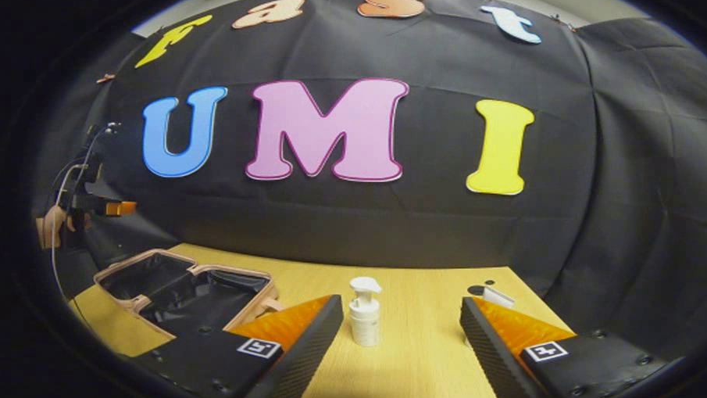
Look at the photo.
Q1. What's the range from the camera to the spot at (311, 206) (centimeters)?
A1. 56.9 centimeters

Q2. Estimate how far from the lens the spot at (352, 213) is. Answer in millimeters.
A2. 564 millimeters

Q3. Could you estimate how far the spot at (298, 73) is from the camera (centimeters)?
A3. 47.3 centimeters

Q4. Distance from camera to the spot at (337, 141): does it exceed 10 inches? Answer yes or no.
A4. Yes

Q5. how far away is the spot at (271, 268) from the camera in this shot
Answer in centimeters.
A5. 63.7 centimeters

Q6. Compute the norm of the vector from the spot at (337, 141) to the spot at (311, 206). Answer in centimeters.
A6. 18.3 centimeters

